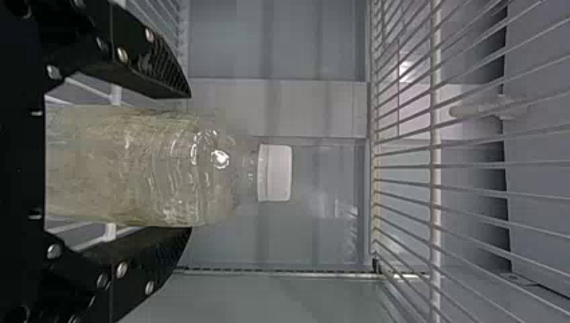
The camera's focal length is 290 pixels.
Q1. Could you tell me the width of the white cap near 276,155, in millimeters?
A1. 18 millimetres

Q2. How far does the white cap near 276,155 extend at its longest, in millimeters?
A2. 29 millimetres

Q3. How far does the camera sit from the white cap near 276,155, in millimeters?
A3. 153 millimetres

